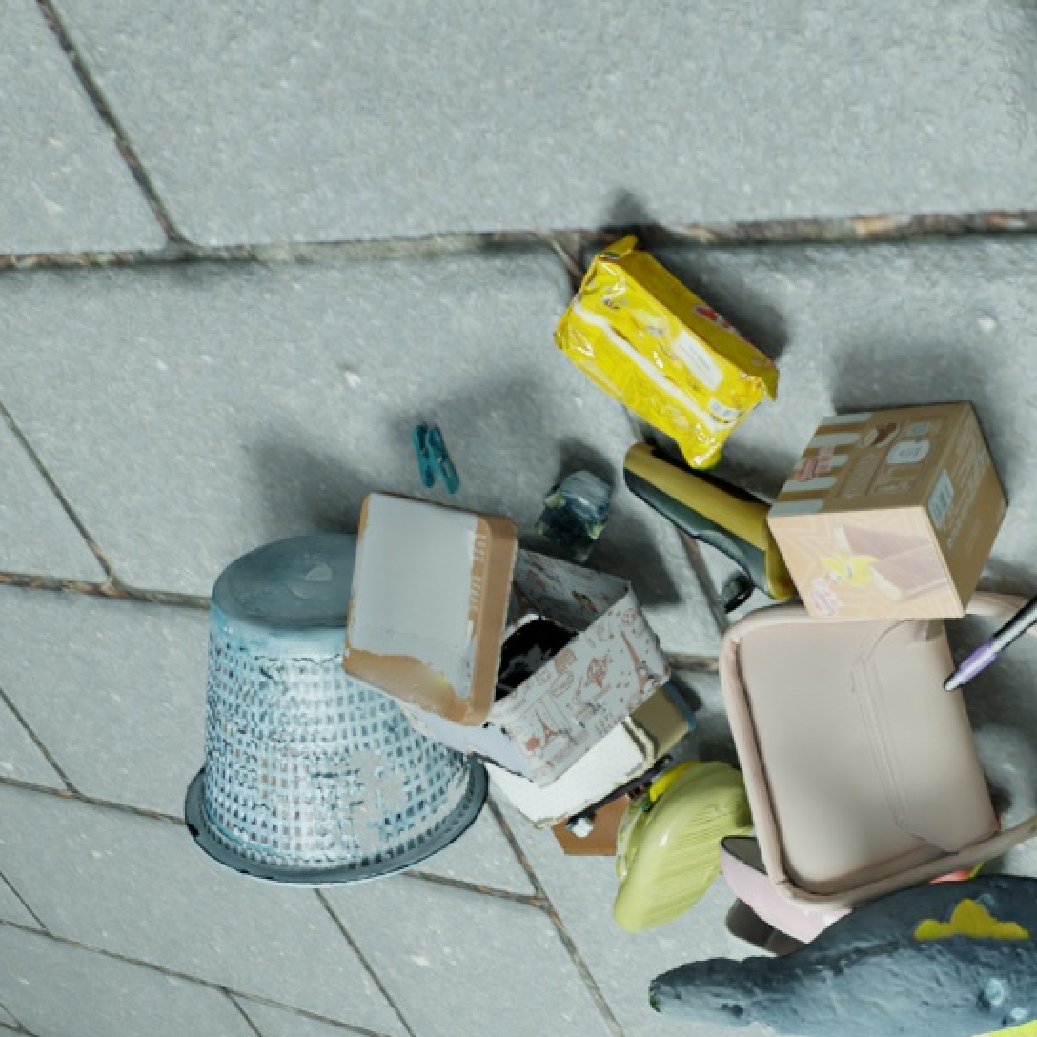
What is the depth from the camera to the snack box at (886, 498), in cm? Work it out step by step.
Edges: (767, 514), (1006, 514)
Physical size across the view ≈ 13.1 cm
Size in the image = 1006 − 767 = 239 px
Focal length ≈ 1750 px
Depth = focal length × physical size ÷ size in the image = 1750 × 13.1 ÷ 239 = 95.9 cm
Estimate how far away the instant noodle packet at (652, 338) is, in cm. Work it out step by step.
Edges: (581, 276), (742, 421)
Physical size across the view ≈ 12.4 cm
Size in the image = √((742 − 581)² + (421 − 276)²) = 217 px
Depth = focal length × physical size ÷ size in the image = 1750 × 12.4 ÷ 217 = 100.0 cm
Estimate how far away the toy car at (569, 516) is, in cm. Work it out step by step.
Edges: (589, 471), (559, 557)
Physical size across the view ≈ 6.0 cm
Size in the image = √((589 − 559)² + (557 − 471)²) = 91 px
Depth = focal length × physical size ÷ size in the image = 1750 × 6.0 ÷ 91 = 115.4 cm
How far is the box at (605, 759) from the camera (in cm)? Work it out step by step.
Edges: (495, 792), (696, 702)
Physical size across the view ≈ 16.0 cm
Size in the image = √((696 − 495)² + (792 − 702)²) = 220 px
Depth = focal length × physical size ÷ size in the image = 1750 × 16.0 ÷ 220 = 127.3 cm
